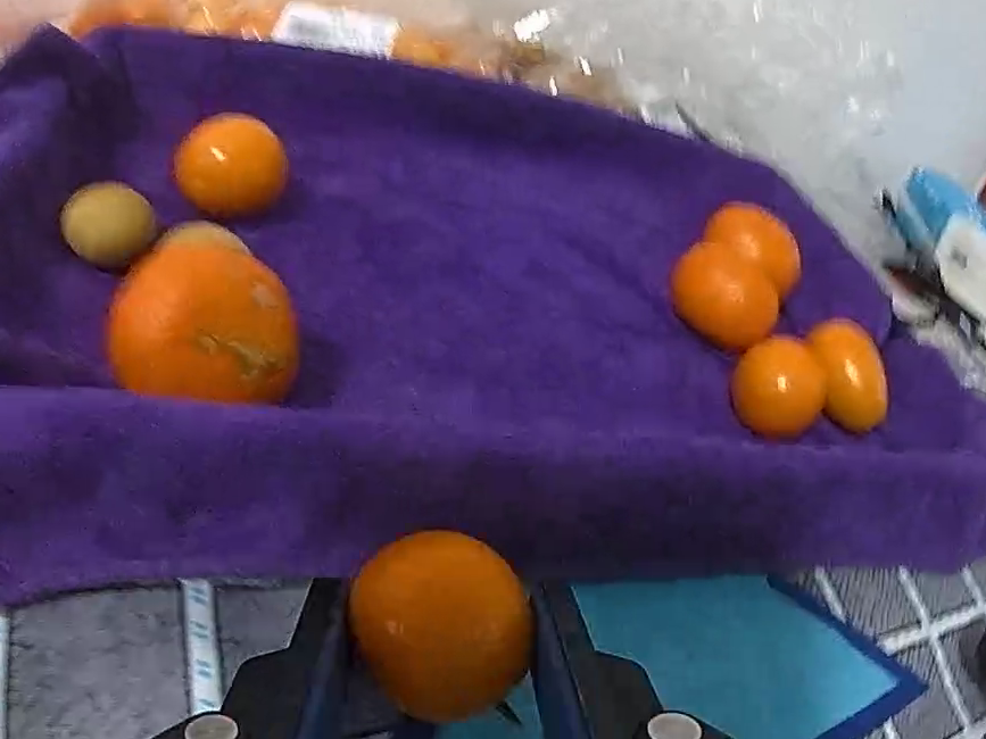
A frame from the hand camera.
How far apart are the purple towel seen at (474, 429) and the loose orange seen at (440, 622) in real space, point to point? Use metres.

0.038 m.

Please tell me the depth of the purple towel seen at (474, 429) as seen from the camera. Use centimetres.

12.8 cm.

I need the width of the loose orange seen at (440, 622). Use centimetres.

2.8 cm.

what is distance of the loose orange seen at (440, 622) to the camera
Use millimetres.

104 mm.

